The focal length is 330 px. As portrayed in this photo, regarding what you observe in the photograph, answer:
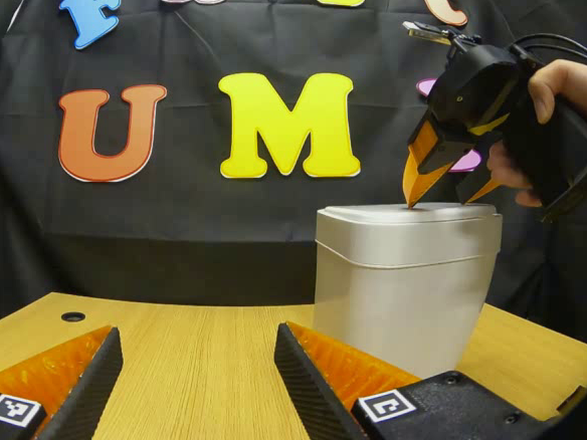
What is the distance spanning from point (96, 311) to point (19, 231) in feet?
1.106

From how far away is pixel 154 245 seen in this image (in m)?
0.670

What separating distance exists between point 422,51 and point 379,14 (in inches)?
7.05

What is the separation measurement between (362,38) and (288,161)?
1.542 ft

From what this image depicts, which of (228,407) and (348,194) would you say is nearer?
(228,407)

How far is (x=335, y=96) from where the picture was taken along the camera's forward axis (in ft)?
2.434

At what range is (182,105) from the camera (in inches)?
27.10

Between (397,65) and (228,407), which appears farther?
(397,65)

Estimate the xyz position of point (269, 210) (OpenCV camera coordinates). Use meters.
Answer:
(-0.052, -0.024, 0.715)

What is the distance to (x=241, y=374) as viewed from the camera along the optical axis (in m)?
0.422

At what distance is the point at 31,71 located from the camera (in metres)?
0.563

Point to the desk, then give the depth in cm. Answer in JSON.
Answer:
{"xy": [185, 412], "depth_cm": 31.3}

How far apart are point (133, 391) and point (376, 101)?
843 millimetres

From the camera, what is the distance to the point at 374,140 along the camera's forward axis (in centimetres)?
75.8

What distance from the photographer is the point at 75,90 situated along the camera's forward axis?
0.613 metres

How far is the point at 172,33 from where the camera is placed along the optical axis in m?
0.671

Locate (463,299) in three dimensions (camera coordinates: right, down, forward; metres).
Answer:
(0.186, 0.095, 0.298)

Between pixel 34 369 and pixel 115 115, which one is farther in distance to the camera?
pixel 115 115
